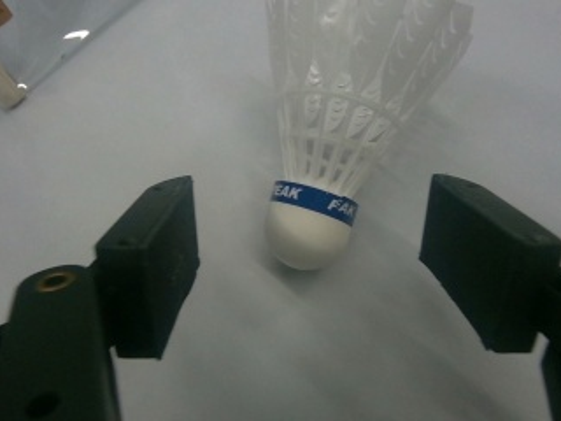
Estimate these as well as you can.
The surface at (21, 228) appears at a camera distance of 14.4 cm.
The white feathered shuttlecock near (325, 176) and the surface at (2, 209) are 12.9 cm apart.
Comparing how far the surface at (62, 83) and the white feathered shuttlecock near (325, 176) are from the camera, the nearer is the white feathered shuttlecock near (325, 176).
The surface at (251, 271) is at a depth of 12.5 cm.
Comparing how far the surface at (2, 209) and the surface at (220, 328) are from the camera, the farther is the surface at (2, 209).
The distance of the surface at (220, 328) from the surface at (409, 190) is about 7.7 cm.
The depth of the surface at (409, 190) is 12.8 cm.
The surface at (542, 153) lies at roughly 12.7 cm from the camera.
